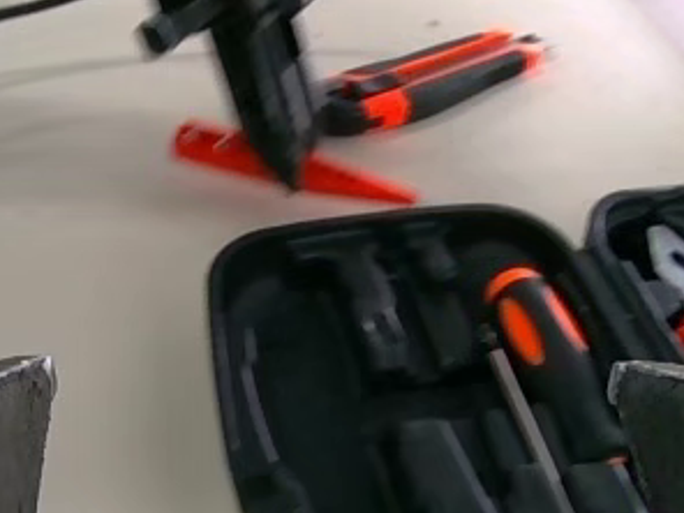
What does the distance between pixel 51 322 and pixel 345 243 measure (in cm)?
10.7

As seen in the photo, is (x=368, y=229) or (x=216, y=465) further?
(x=368, y=229)

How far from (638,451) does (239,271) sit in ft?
0.75

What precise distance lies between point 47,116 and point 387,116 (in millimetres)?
148

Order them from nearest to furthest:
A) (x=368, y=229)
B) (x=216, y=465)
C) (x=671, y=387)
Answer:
(x=671, y=387)
(x=216, y=465)
(x=368, y=229)

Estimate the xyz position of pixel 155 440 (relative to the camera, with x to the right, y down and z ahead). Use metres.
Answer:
(-0.058, 0.058, 0.281)

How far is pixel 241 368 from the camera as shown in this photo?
0.952 feet

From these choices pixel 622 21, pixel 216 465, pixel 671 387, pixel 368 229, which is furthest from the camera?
pixel 622 21

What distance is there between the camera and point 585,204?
15.51 inches

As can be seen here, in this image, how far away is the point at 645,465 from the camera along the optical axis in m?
0.10

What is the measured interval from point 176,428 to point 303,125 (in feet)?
0.47

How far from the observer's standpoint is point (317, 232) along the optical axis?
326 mm

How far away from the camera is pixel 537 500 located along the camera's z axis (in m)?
0.27

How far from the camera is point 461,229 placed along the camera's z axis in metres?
0.34

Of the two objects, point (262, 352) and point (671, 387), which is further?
point (262, 352)

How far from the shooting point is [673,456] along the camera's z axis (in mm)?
90

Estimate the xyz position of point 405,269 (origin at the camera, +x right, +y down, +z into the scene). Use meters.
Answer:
(0.023, 0.005, 0.337)

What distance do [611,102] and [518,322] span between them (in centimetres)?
17.1

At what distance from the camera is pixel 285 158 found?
369 mm

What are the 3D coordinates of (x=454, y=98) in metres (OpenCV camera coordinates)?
(0.051, -0.071, 0.433)

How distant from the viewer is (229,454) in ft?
0.86

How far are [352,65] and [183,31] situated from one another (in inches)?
5.02
